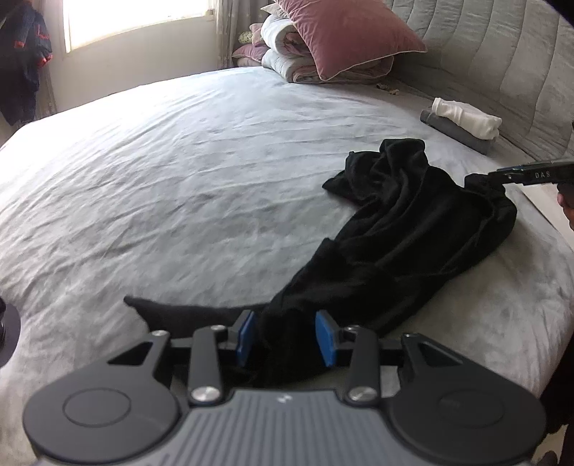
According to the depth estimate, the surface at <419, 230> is 23.8cm from the camera.
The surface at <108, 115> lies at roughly 66.7cm from the camera.
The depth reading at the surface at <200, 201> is 30.0cm.
